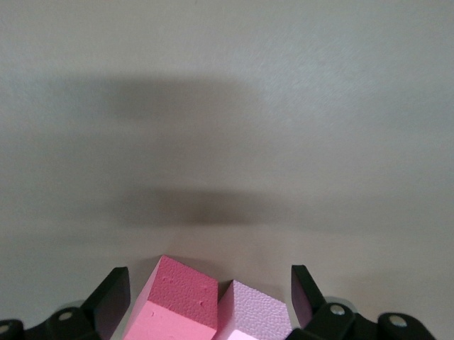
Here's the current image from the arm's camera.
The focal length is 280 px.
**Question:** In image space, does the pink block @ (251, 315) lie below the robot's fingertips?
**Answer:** Yes.

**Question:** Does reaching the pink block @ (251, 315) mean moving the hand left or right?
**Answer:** Right.

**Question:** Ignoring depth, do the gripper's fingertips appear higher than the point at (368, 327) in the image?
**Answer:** Yes.

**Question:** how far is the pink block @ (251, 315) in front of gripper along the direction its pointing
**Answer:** Approximately 2.5 inches.

